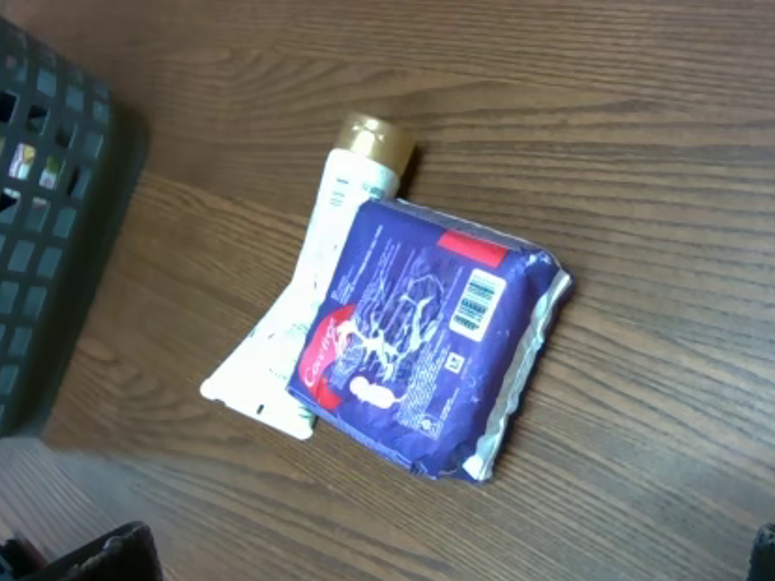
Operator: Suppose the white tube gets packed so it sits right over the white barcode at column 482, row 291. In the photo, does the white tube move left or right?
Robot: right
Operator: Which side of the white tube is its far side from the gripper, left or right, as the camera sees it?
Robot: left
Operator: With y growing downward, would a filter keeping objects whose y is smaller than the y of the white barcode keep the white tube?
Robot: no
